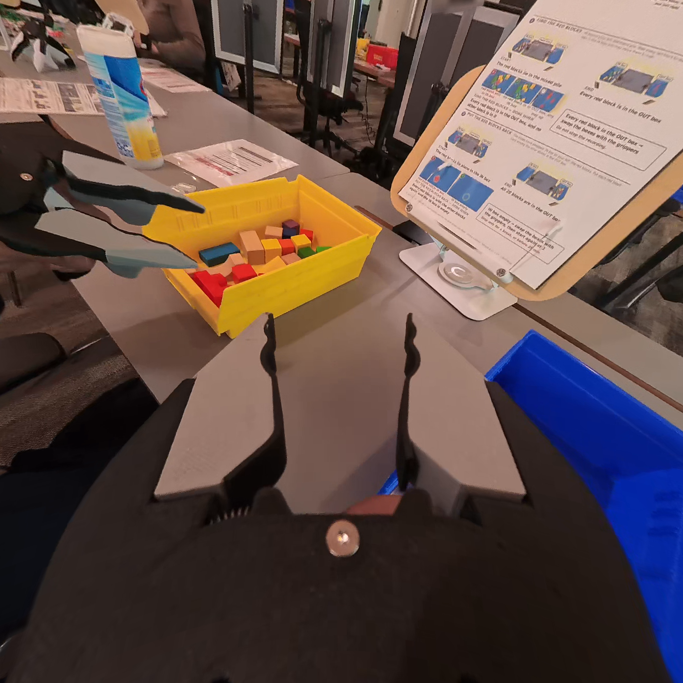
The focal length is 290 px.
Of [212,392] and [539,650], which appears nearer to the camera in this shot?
[539,650]

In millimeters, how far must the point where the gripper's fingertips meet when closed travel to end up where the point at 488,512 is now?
111

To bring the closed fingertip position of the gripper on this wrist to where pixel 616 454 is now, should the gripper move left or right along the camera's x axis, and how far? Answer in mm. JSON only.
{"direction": "right", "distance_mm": 340}

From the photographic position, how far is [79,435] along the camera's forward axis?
1.422 ft

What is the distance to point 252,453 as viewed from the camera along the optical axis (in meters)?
0.07

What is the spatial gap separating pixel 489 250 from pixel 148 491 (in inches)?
19.05

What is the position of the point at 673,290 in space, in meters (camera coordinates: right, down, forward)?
(1.910, -0.291, 1.647)

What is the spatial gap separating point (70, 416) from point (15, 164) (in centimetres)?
114.9

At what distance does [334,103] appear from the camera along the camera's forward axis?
2522mm

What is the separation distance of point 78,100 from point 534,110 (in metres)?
1.17

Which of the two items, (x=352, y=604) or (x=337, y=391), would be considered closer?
(x=352, y=604)

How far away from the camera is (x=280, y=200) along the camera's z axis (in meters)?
0.54

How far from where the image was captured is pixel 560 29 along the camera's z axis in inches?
15.35

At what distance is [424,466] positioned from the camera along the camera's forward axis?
6.8cm

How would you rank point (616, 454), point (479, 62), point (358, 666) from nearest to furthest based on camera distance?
point (358, 666)
point (616, 454)
point (479, 62)

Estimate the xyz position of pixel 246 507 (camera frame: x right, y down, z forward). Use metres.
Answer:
(-0.023, 0.040, 0.068)

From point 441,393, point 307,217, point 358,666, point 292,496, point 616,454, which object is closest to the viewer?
point 358,666

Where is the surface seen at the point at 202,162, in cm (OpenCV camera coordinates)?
(-34.9, -44.9, 71.8)

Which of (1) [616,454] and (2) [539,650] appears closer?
(2) [539,650]

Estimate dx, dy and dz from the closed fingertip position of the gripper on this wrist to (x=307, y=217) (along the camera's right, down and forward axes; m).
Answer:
(-0.067, -0.232, 0.419)

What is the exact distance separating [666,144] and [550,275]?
0.573 ft

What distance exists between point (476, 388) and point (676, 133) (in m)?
0.49

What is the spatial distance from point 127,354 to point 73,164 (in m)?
0.21

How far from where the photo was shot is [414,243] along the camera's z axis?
26.49 inches

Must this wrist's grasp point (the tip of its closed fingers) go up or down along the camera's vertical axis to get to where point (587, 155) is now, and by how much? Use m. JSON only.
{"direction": "up", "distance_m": 0.226}

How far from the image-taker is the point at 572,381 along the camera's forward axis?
35.8cm

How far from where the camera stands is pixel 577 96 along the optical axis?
0.38 metres
